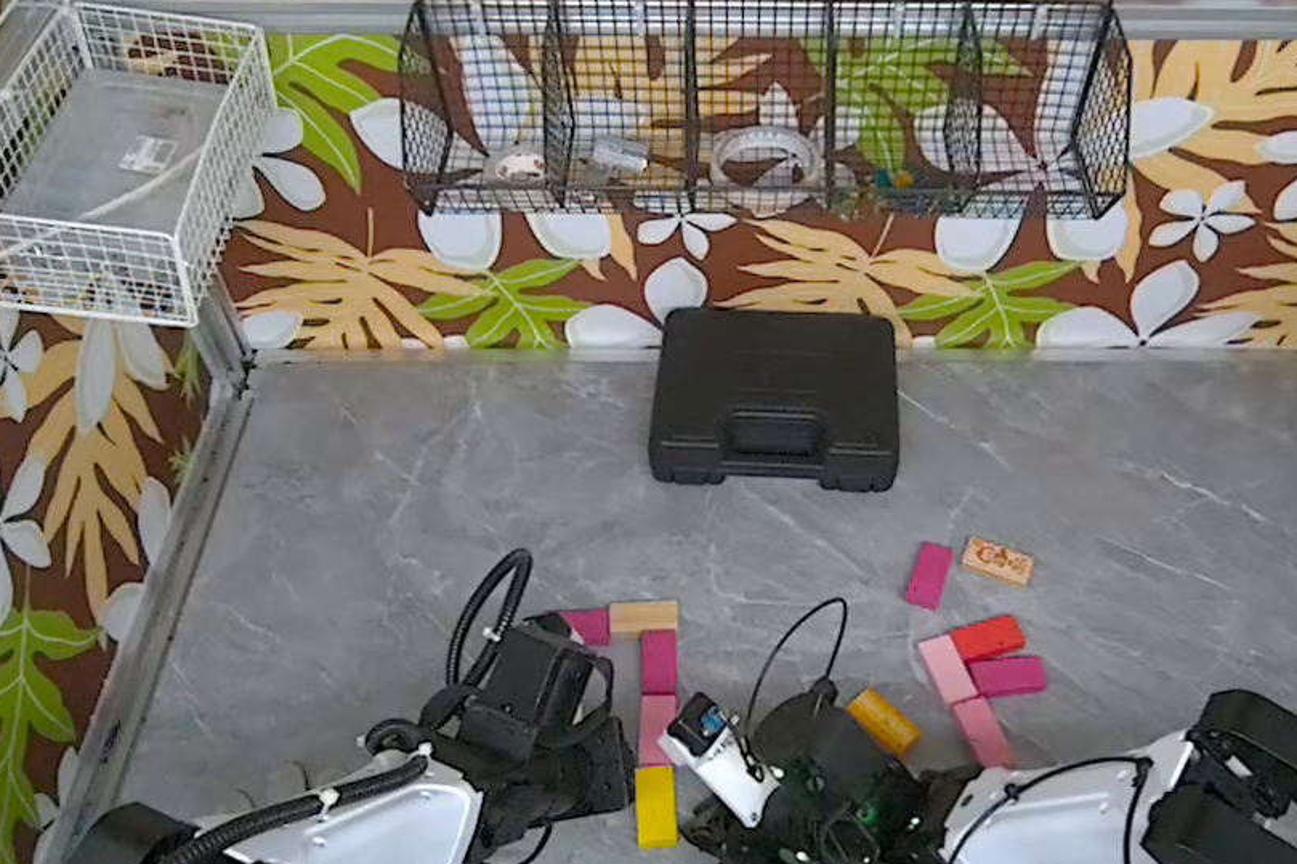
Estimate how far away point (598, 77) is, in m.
0.985
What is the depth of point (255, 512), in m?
1.110
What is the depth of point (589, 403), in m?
1.195
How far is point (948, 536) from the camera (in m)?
1.086
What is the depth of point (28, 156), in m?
0.857
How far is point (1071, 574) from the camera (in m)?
1.065
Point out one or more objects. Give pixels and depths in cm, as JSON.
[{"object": "white wire basket", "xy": [79, 159], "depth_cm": 86.4}, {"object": "black plastic tool case", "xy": [842, 367], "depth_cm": 116.9}, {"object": "black wire basket", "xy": [595, 80], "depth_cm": 98.9}, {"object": "monkey picture wood block", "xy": [985, 557], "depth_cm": 105.9}, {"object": "magenta block", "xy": [991, 675], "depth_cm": 100.2}]
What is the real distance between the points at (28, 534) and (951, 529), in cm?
77.3
